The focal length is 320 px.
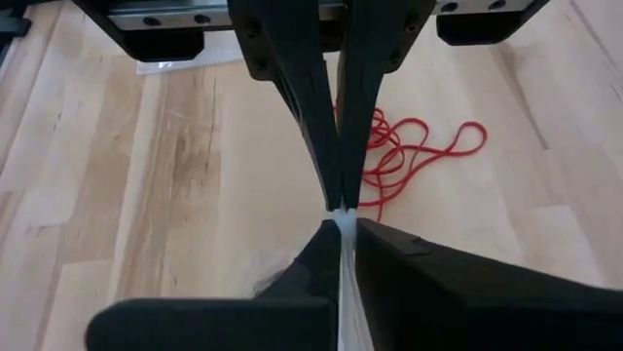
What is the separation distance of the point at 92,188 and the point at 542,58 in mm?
425

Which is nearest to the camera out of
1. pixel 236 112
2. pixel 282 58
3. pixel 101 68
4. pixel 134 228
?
pixel 282 58

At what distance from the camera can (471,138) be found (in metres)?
0.26

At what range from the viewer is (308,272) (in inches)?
2.60

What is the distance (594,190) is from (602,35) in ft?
0.53

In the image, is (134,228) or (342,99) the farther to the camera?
(134,228)

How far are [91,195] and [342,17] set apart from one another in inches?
10.74

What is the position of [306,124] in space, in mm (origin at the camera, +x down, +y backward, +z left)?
(-18, -109, 2)

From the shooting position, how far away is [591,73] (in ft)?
0.89

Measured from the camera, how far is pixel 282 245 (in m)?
0.24

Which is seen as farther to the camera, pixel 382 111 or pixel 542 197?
pixel 382 111

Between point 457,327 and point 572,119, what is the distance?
29.1 centimetres

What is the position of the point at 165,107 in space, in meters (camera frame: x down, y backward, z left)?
(-0.069, -0.311, 0.145)

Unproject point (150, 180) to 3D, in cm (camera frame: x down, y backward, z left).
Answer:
(0.3, -27.8, 14.4)

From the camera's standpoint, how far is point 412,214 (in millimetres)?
240

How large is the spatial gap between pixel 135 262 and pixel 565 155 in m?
0.35

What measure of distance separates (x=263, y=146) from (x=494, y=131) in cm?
19.6

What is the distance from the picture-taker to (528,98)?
0.27 meters

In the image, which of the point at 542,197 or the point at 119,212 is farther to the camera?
the point at 119,212

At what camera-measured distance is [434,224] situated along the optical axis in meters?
0.23

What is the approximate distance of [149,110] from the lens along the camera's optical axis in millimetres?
312

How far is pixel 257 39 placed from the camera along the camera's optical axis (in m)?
0.12

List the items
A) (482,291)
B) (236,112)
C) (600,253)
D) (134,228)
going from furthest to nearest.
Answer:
(236,112) → (134,228) → (600,253) → (482,291)
